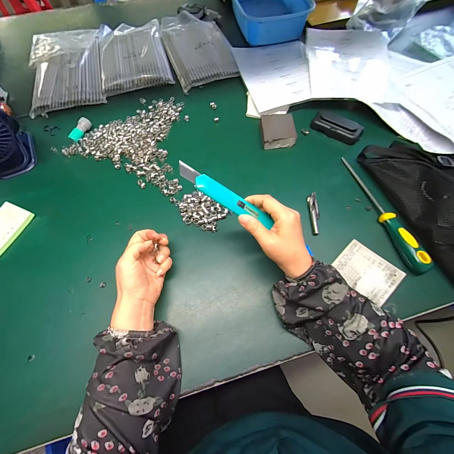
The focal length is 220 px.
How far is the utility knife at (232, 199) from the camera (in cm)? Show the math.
Edge pixels: (179, 167), (272, 227)
Actual size across the line of sight ≈ 14.6 cm
Size in the image = √((272 - 179)² + (227 - 167)²) = 111 px
Depth = focal length × actual size / size in the image = 220 × 14.6 / 111 = 28.9 cm
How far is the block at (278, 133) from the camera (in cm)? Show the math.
Edge pixels: (261, 132), (296, 132)
Actual size across the line of sight ≈ 7.7 cm
Size in the image = 296 - 261 = 35 px
Depth = focal length × actual size / size in the image = 220 × 7.7 / 35 = 48.4 cm
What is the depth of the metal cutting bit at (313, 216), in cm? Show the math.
Edge pixels: (310, 194), (318, 234)
Actual size across the line of sight ≈ 7.6 cm
Size in the image = √((318 - 310)² + (234 - 194)²) = 41 px
Depth = focal length × actual size / size in the image = 220 × 7.6 / 41 = 40.8 cm
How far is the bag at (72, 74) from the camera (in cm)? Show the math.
Edge pixels: (68, 30), (68, 108)
Actual size across the line of sight ≈ 21.2 cm
Size in the image = 108 - 30 = 78 px
Depth = focal length × actual size / size in the image = 220 × 21.2 / 78 = 59.8 cm
